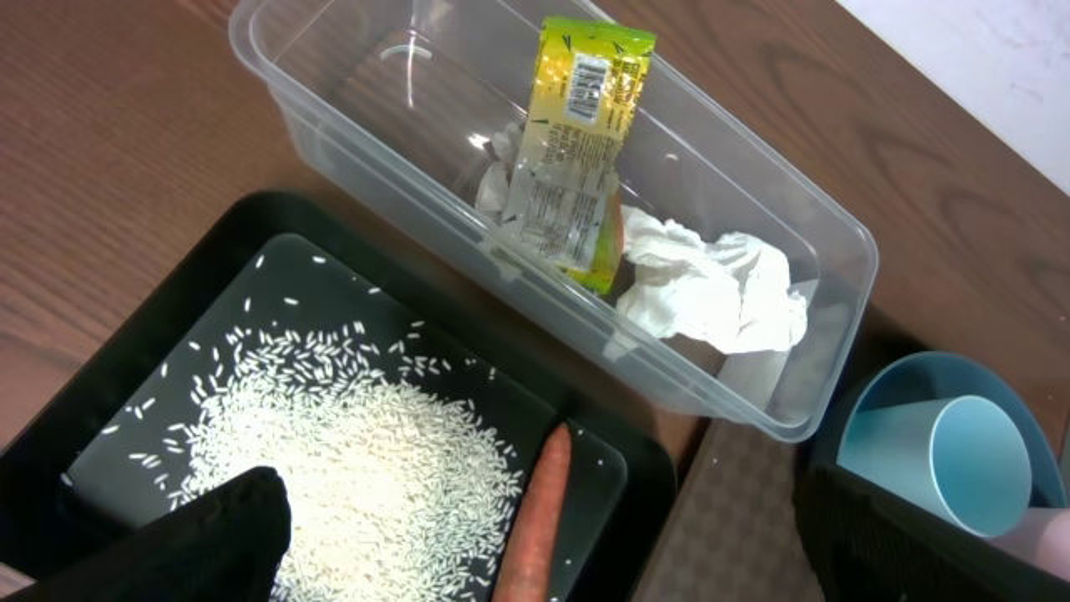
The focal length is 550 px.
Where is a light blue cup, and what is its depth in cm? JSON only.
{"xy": [948, 452], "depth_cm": 33.3}
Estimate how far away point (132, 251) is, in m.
0.272
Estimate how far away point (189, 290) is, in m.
0.261
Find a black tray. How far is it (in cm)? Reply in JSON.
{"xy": [61, 520], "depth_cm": 24.2}
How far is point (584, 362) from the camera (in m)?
0.335
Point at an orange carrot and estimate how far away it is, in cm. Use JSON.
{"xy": [529, 550], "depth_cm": 28.2}
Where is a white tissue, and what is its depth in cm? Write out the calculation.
Pixel: (708, 293)
Edge pixels: (635, 270), (804, 310)
Size in the image = sqrt((804 - 635)^2 + (310 - 270)^2) = 174 px
True size: about 9.7 cm
Distance from the camera = focal length * true size / size in the image = 550 * 9.7 / 174 = 30.7 cm
